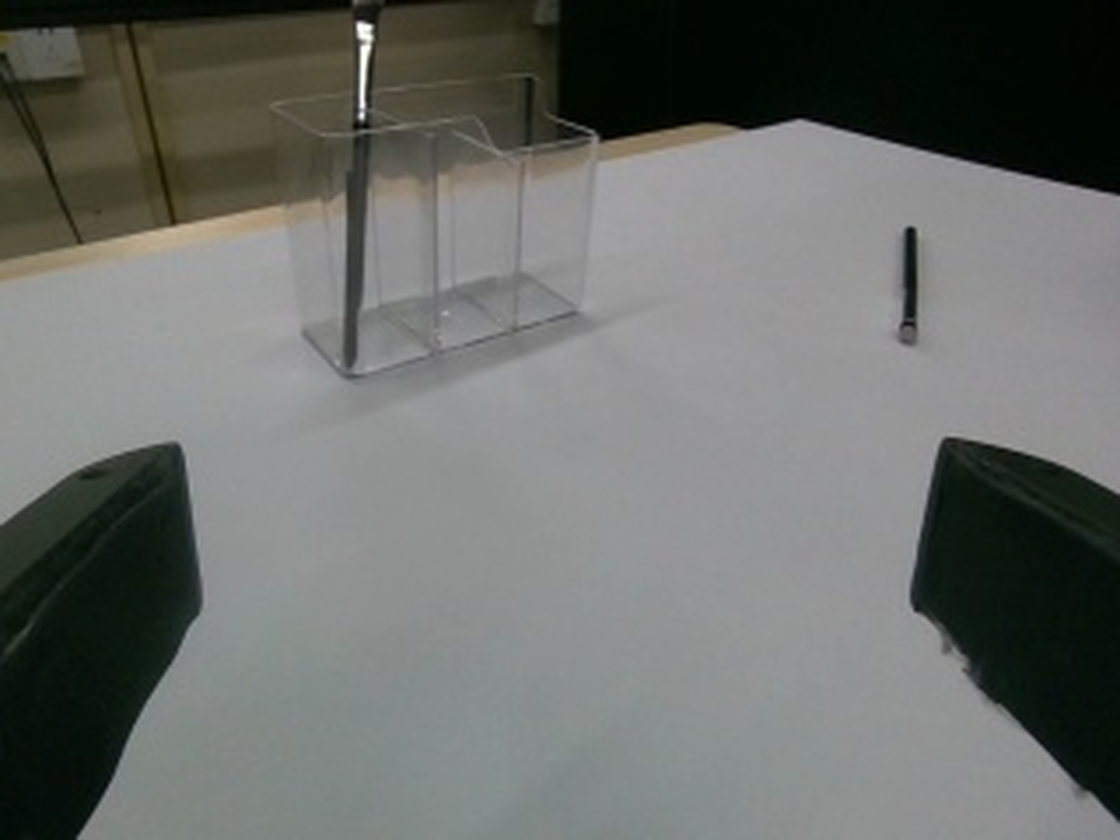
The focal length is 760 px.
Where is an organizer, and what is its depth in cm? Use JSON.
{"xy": [460, 183], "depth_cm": 29.9}
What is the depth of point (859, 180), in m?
0.553
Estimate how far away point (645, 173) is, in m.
0.561
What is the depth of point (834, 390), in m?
0.320
